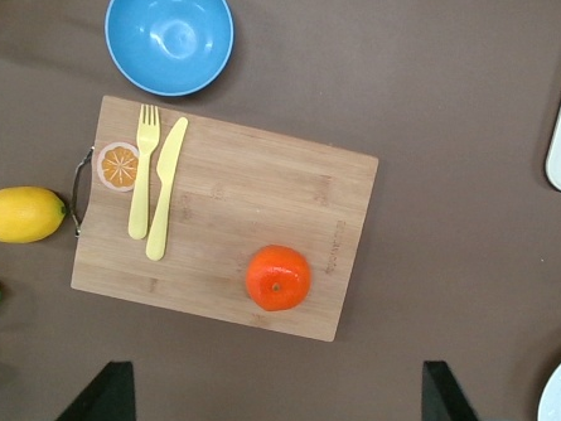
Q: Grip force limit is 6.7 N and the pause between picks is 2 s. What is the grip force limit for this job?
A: The grip force limit is 6.7 N.
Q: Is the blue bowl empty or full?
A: Empty
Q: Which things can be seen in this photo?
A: A blue bowl, a board with a metal handle, a yellow fork and knife, a citrus slice, a round orange-red fruit, a lemon, parts of pale items at the right edge and dark gripper fingers are in view.
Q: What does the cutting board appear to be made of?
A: It appears to be made of wood or bamboo.
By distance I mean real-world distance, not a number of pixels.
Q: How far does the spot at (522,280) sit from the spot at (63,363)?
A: 592 mm
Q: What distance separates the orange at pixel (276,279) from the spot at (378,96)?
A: 246 mm
